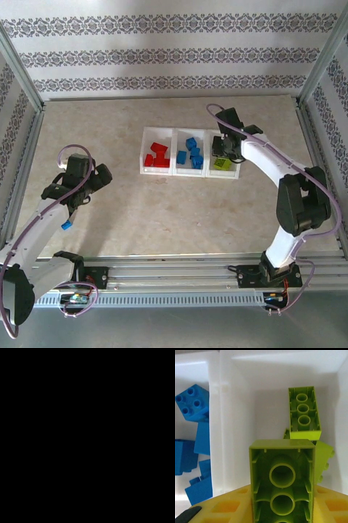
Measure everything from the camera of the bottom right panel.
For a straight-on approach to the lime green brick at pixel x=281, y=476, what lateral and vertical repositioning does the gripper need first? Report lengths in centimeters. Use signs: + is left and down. 0.0, -1.7
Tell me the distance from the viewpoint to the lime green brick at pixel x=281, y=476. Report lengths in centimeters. 8.2
